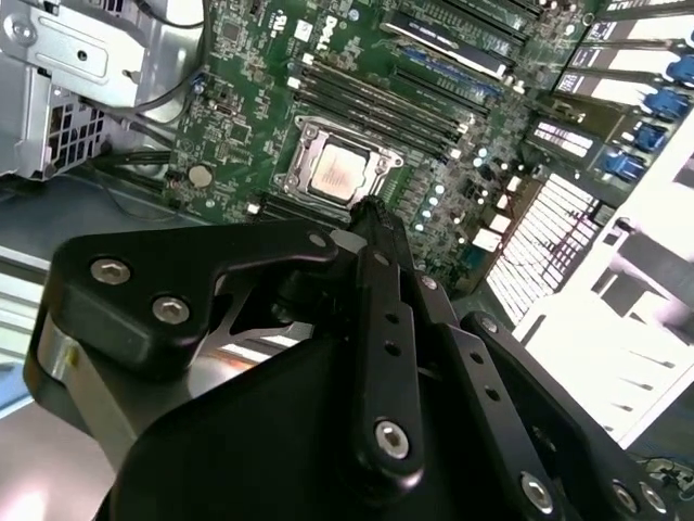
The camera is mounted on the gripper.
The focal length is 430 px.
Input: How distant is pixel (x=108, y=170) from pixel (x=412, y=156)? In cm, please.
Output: 28.5 cm
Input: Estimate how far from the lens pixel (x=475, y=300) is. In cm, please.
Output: 38.8 cm
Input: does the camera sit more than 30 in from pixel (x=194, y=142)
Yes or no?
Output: no
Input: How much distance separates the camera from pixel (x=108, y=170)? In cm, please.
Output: 40.3 cm
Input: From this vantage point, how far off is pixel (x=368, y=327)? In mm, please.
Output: 88 mm
